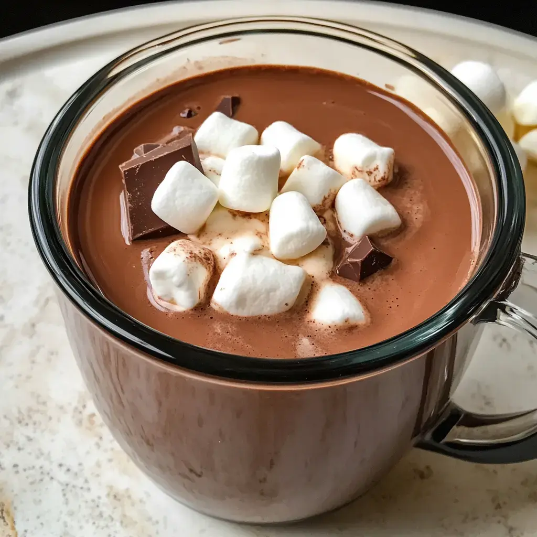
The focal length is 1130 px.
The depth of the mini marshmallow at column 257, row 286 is 21.3 cm.
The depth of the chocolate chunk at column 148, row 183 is 23.4 cm.
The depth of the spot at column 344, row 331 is 21.4 cm.
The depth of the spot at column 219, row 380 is 19.7 cm.
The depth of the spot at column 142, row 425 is 22.3 cm.
